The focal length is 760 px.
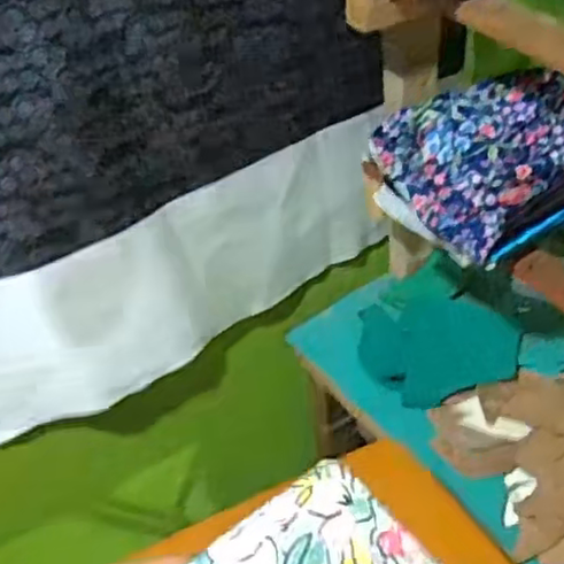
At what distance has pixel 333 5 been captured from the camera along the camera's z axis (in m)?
0.865

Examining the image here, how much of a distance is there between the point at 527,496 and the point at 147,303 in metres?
0.498

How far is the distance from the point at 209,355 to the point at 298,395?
156 mm

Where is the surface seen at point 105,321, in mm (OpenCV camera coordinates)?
(-200, 45, 915)

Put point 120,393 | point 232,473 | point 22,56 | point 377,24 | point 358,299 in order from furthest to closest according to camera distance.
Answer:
point 232,473
point 358,299
point 120,393
point 377,24
point 22,56

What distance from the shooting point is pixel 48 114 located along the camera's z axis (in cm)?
74.3

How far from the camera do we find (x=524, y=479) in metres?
0.846

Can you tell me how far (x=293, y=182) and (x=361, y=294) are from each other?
0.668 ft

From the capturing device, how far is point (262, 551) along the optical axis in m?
0.372

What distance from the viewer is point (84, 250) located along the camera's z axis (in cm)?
84.9

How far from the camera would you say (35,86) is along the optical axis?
2.377 ft

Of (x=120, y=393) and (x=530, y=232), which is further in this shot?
(x=120, y=393)

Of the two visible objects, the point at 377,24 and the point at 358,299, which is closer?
the point at 377,24

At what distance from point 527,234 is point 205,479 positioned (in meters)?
0.679

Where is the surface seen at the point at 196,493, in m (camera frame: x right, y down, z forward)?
(-0.126, 0.324, 1.194)

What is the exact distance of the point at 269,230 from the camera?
1006mm

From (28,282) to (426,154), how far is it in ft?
1.456

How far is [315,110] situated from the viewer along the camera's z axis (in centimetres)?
93.6

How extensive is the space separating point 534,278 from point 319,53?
36.8 cm

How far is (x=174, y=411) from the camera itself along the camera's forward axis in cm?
114.8

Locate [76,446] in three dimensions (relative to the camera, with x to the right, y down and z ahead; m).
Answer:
(-0.276, 0.225, 1.092)

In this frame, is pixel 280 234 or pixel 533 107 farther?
pixel 280 234

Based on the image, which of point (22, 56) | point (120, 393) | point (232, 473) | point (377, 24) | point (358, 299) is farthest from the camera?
point (232, 473)
